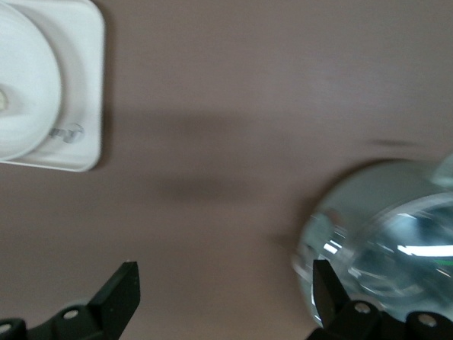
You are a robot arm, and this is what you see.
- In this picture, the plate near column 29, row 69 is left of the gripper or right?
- Left
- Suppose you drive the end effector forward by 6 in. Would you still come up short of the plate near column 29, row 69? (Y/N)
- Y
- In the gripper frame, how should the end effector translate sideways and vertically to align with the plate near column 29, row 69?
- 10.6 in to the left, then 5.9 in up
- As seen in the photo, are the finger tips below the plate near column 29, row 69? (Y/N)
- Y
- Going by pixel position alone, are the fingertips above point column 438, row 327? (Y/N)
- Y
